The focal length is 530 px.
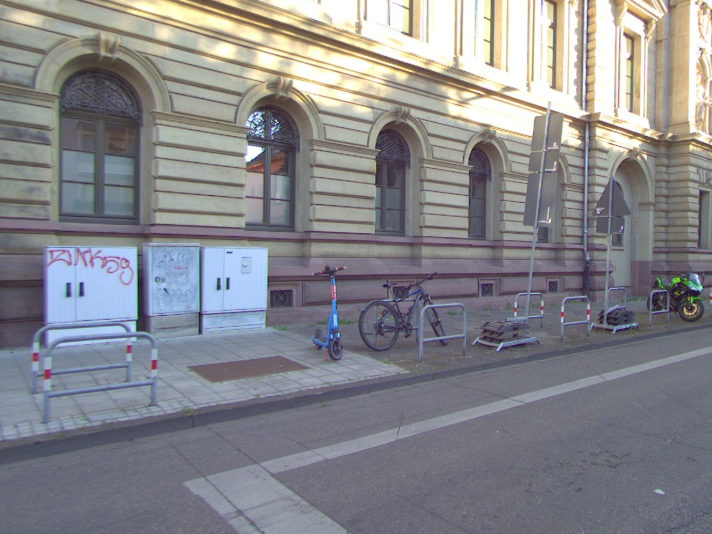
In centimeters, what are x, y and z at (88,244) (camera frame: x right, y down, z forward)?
(-425, -36, 897)

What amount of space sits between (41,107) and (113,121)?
1224 millimetres

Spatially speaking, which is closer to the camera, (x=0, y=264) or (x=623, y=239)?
(x=0, y=264)

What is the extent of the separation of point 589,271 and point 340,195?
9223 millimetres

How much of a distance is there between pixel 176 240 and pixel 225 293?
1164 millimetres

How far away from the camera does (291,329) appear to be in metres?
9.45

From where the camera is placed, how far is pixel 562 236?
1614 centimetres

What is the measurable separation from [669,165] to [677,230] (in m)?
2.33

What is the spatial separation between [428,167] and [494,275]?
3.47 m

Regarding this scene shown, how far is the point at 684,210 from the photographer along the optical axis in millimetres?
18432

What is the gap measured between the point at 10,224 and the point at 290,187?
491 cm

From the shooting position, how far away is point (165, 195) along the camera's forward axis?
9.23 m

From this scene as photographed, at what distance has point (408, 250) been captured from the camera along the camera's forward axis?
12713mm

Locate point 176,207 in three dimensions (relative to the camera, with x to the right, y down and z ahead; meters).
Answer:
(-3.02, -0.98, 9.36)

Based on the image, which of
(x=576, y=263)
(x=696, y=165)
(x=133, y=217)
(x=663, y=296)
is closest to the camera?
(x=133, y=217)

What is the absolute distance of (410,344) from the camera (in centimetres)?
830

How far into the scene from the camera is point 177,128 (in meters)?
9.31

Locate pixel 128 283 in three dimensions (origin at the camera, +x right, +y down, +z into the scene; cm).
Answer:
(-340, 24, 839)

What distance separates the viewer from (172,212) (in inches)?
369

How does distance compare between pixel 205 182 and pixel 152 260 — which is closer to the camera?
pixel 152 260

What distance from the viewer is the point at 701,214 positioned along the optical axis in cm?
1868

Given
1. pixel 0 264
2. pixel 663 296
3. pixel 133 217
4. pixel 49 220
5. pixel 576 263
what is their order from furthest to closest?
pixel 576 263 → pixel 663 296 → pixel 133 217 → pixel 49 220 → pixel 0 264

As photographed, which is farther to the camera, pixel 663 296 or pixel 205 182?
pixel 663 296
